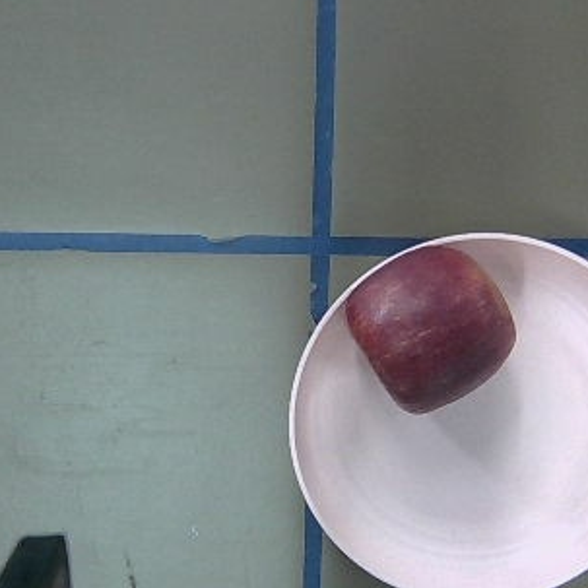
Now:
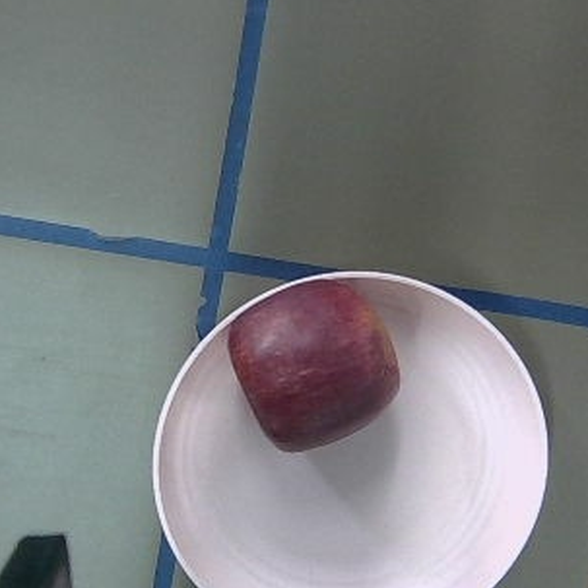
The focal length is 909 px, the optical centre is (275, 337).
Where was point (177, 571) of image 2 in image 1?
[325, 545]
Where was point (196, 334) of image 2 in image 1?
[312, 318]
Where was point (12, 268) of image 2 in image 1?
[135, 281]
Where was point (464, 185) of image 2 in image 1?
[549, 138]
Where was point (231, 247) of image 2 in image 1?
[333, 232]
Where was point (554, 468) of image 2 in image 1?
out of view
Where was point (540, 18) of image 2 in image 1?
out of view
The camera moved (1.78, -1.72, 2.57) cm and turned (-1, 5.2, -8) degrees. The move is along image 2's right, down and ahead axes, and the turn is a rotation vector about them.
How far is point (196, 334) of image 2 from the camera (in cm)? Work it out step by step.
Same point in image 1: (312, 318)
Lens distortion: small
With the camera's turn undone = (312, 318) rotated by (1, -5.2, 8) degrees = (233, 302)
Disparity in x = 233 - 196 = 37 px
Pixels from centre = 233 - 275 = -42 px
Depth = (focal length * move right - pixels from centre * move ahead) / disparity = (909 * 1.78 - (-42) * 2.57) / 37 = (1618.02 - (-107.94)) / 37 = 1725.96 / 37 = 46.6 cm
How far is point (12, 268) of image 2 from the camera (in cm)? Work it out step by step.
Same point in image 1: (135, 281)
Lens distortion: small
With the camera's turn undone = (135, 281) rotated by (1, -5.2, 8) degrees = (60, 239)
Disparity in x = 60 - 12 = 48 px
Pixels from centre = 60 - 275 = -215 px
Depth = (focal length * move right - pixels from centre * move ahead) / disparity = (909 * 1.78 - (-215) * 2.57) / 48 = (1618.02 - (-552.55)) / 48 = 2170.57 / 48 = 45.2 cm
